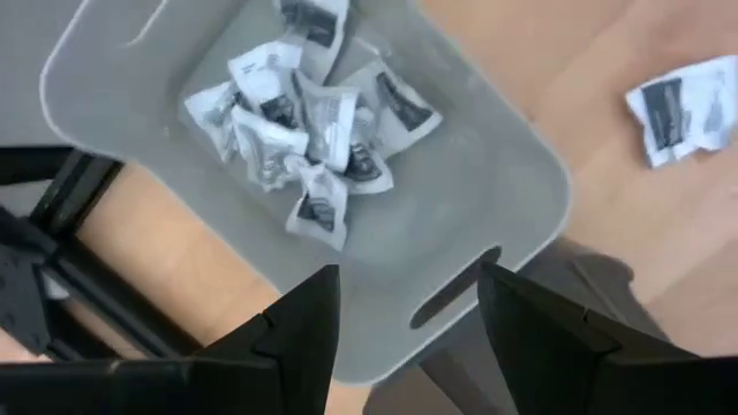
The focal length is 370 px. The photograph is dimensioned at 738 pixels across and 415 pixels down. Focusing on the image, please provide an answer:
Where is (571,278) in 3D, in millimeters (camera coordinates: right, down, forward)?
(118, 40, 220)

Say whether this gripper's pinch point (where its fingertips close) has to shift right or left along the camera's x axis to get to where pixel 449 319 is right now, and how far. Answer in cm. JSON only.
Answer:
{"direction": "right", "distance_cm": 2.2}

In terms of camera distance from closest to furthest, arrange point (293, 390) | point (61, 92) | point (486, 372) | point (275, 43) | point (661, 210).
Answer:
point (293, 390)
point (61, 92)
point (275, 43)
point (661, 210)
point (486, 372)

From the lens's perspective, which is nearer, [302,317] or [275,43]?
[302,317]

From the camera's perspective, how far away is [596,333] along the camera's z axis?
6.4 cm

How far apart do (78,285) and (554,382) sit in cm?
28.8

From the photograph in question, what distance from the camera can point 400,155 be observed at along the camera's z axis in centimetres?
21.9

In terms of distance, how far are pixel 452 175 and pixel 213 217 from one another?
0.134 m

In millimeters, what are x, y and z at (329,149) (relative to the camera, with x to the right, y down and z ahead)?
(-23, -33, 199)

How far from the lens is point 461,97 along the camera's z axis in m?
0.206

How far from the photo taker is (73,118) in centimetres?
16.2

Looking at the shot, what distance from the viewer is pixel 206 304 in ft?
0.850

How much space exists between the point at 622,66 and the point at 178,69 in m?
0.250

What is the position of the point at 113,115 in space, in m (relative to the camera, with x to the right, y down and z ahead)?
(-0.126, -0.046, 0.180)

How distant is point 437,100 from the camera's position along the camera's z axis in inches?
8.26

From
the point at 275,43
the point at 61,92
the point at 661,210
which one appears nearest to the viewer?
the point at 61,92

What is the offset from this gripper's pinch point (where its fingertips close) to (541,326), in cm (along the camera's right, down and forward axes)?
(2.3, 0.3, -3.7)

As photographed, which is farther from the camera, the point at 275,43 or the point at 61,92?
the point at 275,43

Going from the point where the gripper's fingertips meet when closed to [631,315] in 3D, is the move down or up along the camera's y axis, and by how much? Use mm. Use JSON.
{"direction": "down", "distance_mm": 44}

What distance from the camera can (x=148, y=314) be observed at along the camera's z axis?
254 mm

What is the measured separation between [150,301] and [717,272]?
1.197ft

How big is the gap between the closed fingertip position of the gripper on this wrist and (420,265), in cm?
12.8

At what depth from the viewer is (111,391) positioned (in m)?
0.035

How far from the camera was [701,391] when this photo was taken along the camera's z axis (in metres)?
0.041

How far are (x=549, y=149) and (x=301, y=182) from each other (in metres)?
0.132

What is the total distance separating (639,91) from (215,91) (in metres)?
0.228

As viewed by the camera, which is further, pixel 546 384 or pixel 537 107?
pixel 537 107
